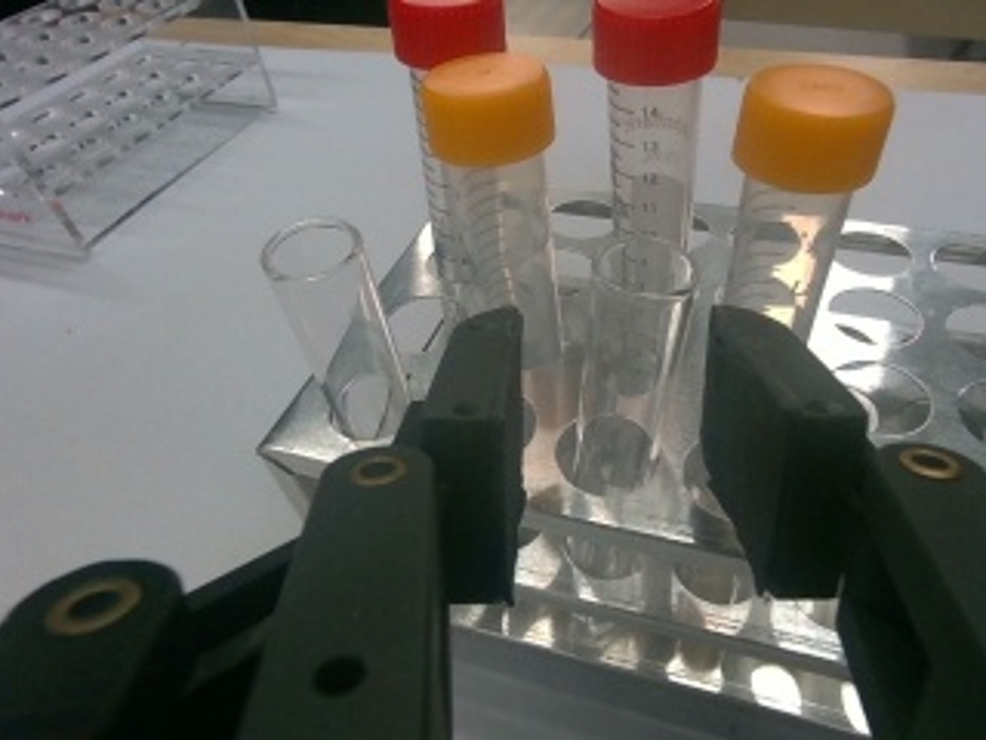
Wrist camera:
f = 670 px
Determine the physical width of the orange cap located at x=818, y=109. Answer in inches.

0.8 in

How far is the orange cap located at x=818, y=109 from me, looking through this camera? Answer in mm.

89 mm

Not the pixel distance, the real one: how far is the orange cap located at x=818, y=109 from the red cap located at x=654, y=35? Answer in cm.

3.1 cm

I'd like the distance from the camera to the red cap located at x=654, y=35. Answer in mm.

105 mm

